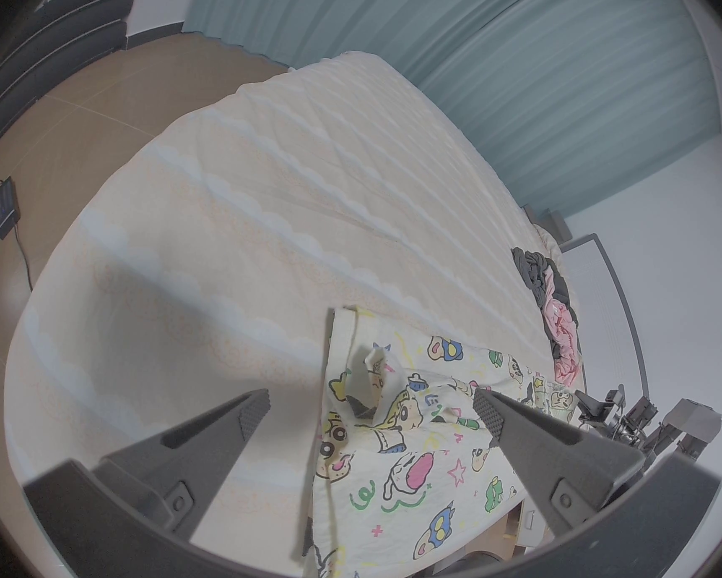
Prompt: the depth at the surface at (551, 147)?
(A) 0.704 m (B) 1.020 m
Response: B

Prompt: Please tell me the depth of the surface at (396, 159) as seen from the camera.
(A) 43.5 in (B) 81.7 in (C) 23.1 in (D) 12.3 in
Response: D

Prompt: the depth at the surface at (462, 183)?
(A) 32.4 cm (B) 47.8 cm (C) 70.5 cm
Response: B

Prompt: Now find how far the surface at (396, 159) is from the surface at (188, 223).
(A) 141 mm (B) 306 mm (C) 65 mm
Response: B

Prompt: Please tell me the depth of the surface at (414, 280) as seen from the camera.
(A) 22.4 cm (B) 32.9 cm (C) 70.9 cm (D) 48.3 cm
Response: A

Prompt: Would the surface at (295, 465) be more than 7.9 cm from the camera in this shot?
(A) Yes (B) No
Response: A

